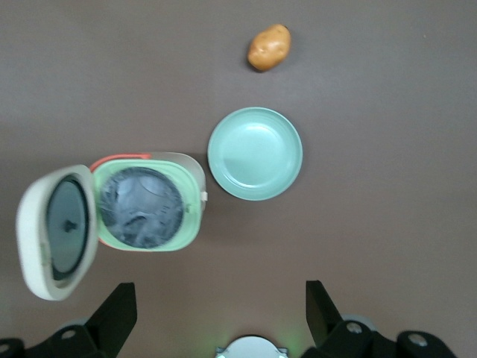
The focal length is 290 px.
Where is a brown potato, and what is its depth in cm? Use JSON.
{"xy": [269, 50], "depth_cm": 54.0}
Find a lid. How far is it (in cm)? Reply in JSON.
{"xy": [57, 239], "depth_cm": 37.7}
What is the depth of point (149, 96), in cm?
60.8
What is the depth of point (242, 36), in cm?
58.3
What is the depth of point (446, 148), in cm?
63.4
